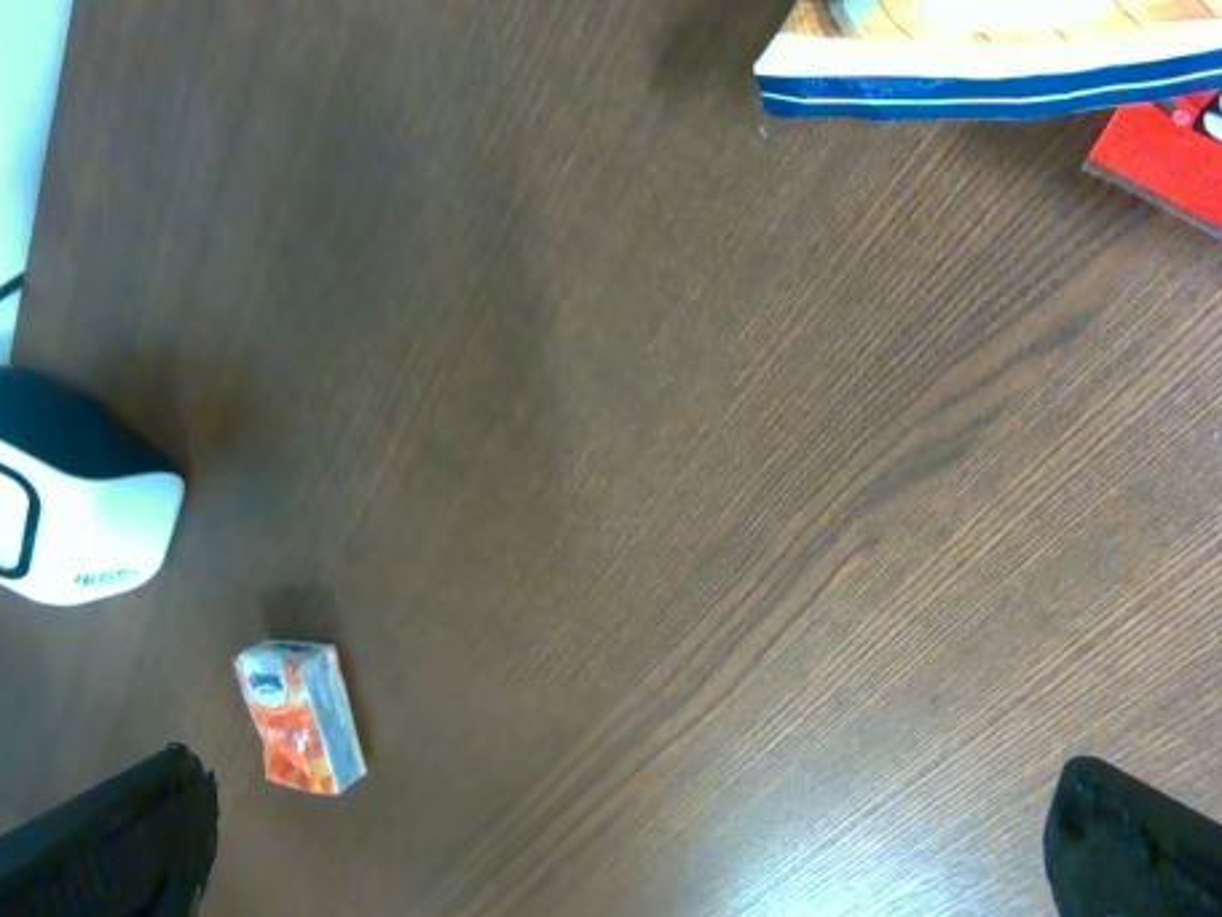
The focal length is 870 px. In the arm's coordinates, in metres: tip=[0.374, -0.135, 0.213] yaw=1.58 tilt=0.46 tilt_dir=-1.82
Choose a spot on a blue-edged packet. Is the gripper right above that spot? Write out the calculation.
Blue-edged packet: at (1065, 54)
Spot straight below the gripper: (921, 398)
Error right in the picture: about 0.030 m
Error up in the picture: about 0.095 m
Picture right, in the arm's axes = (cos(yaw), sin(yaw)) = (cos(1.58), sin(1.58)) = (-0.009, 1.000)
Picture up, in the arm's axes = (-sin(yaw), cos(yaw)) = (-1.000, -0.009)
Move = error right * picture right + error up * picture up = 0.030 * (-0.009, 1.000) + 0.095 * (-1.000, -0.009) = (-0.095, 0.029) m
Goal = tip + move = (0.374, -0.135) + (-0.095, 0.029) = (0.279, -0.106) m
Length of the move = sqrt((-0.095)^2 + 0.029^2) = 0.099 m
Lined up (within 0.02 m)? 0.099 >= 0.02, so no
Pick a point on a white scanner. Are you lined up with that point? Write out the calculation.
White scanner: at (25, 492)
Spot straight below the gripper: (921, 398)
Error right in the picture: about -0.389 m
Error up in the picture: about -0.069 m
Picture right, in the arm's axes = (cos(yaw), sin(yaw)) = (cos(1.58), sin(1.58)) = (-0.009, 1.000)
Picture up, in the arm's axes = (-sin(yaw), cos(yaw)) = (-1.000, -0.009)
Move = error right * picture right + error up * picture up = -0.389 * (-0.009, 1.000) + (-0.069) * (-1.000, -0.009) = (0.073, -0.388) m
Goal = tip + move = (0.374, -0.135) + (0.073, -0.388) = (0.447, -0.523) m
Length of the move = sqrt(0.073^2 + (-0.388)^2) = 0.395 m
Lined up (within 0.02 m)? 0.395 >= 0.02, so no
